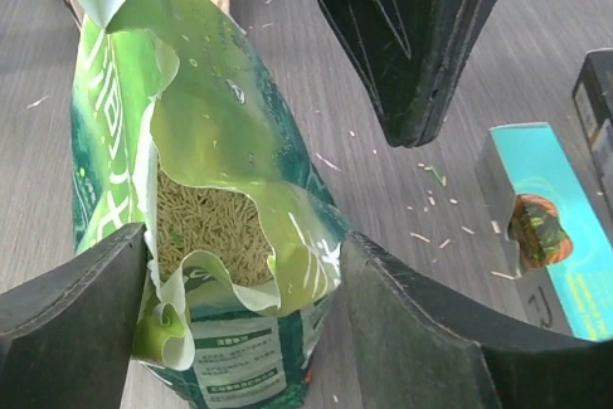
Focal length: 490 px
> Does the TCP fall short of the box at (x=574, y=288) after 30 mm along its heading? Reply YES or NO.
YES
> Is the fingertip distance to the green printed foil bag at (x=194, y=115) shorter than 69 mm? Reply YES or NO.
YES
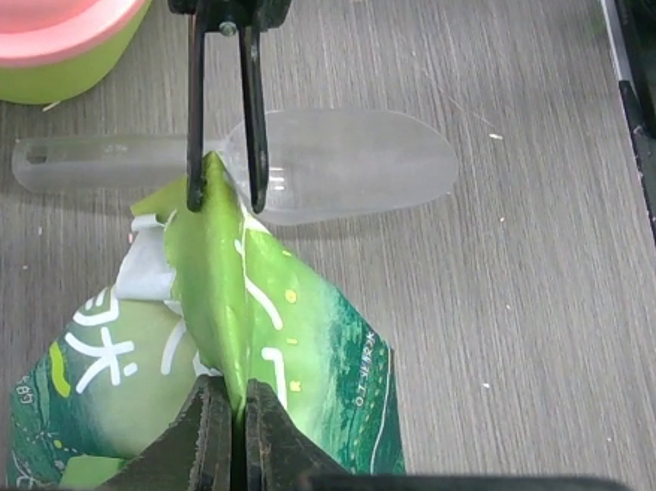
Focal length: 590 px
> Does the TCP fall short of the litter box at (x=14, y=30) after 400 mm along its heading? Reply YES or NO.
NO
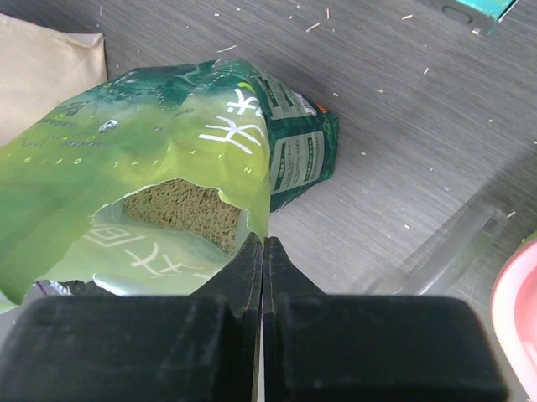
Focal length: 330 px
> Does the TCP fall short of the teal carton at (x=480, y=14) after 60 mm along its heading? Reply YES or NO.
YES
